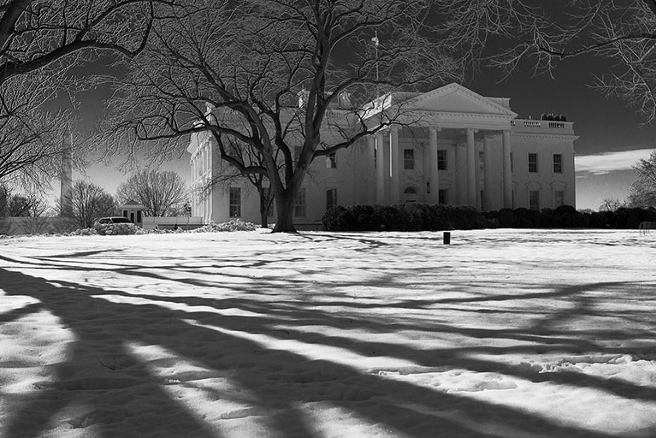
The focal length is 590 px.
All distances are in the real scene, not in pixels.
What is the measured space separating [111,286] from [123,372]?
13.8 ft

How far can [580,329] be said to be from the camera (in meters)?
4.76

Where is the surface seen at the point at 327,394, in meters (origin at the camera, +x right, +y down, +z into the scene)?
(0.00, 0.92, 3.16)

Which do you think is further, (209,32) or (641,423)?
(209,32)

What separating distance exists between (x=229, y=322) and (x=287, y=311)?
0.70m

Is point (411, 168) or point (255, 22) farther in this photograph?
point (411, 168)

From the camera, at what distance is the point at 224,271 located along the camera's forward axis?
935 cm

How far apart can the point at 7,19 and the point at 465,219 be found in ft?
92.5

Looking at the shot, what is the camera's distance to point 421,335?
4573 mm

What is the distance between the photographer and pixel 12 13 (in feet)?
35.4

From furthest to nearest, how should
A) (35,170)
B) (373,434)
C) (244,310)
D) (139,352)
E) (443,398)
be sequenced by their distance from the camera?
(35,170), (244,310), (139,352), (443,398), (373,434)

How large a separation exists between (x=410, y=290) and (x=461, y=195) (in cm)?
3808

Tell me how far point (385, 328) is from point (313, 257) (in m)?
7.26

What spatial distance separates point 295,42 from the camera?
2324cm

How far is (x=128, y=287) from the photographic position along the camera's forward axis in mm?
7323

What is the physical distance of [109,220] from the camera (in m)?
44.1

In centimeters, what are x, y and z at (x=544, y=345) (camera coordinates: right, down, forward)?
(152, 89, 423)

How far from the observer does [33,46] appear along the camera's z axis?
702 inches

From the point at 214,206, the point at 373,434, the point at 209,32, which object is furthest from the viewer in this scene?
the point at 214,206

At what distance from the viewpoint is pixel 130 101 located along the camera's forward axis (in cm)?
2268

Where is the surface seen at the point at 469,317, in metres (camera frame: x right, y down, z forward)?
(1.24, 0.87, 5.29)

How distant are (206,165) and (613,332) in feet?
138

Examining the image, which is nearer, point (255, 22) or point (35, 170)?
point (255, 22)
